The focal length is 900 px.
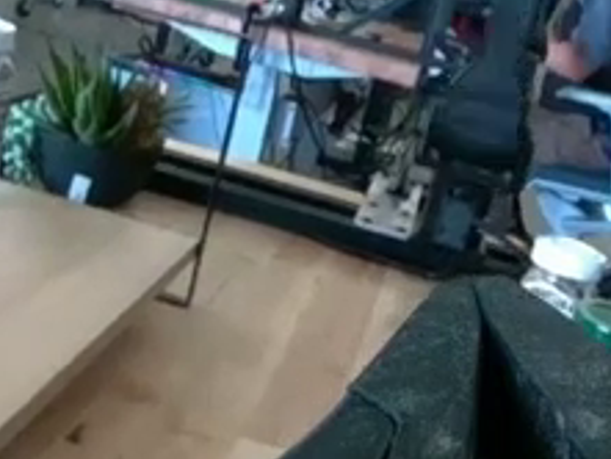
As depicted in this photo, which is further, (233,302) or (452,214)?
(452,214)

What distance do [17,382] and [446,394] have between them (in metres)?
0.35

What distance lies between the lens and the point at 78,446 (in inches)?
17.16

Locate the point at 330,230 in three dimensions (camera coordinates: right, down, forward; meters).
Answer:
(0.023, 0.000, 0.789)

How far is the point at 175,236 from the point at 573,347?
51.5 cm

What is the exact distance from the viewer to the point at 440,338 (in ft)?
0.28

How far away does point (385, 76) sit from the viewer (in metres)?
2.35

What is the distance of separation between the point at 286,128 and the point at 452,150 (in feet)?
6.32

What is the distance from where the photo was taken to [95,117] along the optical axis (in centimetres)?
69.1

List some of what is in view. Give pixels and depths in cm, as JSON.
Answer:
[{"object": "potted plant", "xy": [89, 111], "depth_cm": 68.9}]

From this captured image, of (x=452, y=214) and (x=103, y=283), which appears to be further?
(x=452, y=214)

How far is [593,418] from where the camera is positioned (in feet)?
0.22

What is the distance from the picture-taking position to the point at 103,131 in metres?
0.69

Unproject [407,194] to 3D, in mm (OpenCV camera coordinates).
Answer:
(101, -34, 871)

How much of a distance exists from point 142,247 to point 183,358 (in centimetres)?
7.3

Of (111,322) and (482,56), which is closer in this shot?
(111,322)

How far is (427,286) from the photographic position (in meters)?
0.74

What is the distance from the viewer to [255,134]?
8.146ft
